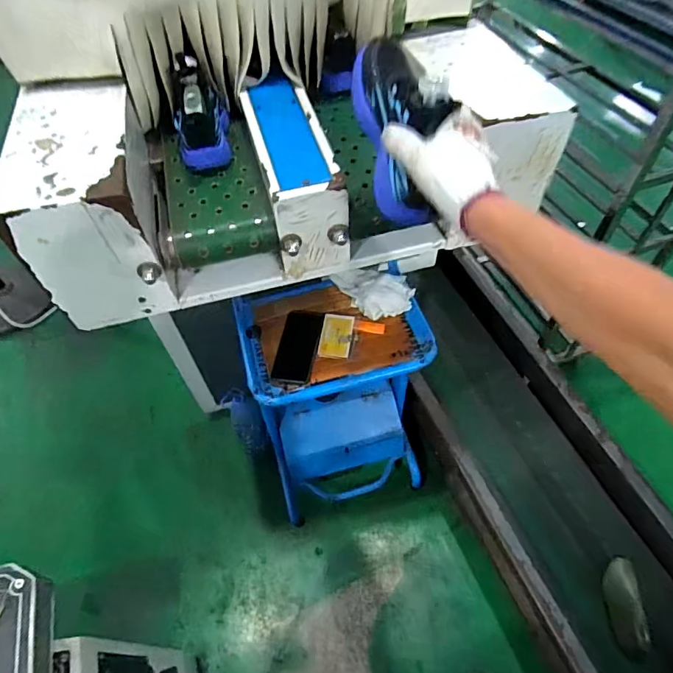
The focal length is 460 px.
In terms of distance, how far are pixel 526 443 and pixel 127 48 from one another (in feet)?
4.153

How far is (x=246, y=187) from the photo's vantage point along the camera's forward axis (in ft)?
2.195

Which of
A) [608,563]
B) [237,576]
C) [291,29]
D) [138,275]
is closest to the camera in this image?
[138,275]

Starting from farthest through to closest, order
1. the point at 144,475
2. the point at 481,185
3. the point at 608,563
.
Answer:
1. the point at 144,475
2. the point at 608,563
3. the point at 481,185

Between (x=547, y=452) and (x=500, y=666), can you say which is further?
(x=547, y=452)

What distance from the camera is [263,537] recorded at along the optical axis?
127.6 cm

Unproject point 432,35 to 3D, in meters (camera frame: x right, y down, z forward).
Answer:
(0.151, -0.472, 0.724)

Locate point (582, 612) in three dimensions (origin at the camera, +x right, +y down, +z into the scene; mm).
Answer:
(538, 604, 1008)

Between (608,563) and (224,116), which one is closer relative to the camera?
(224,116)

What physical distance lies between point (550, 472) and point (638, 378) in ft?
3.413

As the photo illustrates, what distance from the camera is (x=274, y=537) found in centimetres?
127.0

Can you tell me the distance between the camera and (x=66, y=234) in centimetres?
54.6

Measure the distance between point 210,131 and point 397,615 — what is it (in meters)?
1.169

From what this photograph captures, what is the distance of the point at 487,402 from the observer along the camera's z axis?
1.369 metres

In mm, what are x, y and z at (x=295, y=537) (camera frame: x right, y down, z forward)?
(-111, 547, 1258)

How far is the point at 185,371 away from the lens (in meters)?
1.238

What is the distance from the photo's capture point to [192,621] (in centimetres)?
116.4

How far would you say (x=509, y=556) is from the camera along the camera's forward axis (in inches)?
41.08

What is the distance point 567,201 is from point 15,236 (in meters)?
1.289

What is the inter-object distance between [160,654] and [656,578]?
1132mm

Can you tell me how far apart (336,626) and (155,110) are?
1.179 meters

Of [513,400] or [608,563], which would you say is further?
[513,400]

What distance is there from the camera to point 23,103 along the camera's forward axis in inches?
25.36
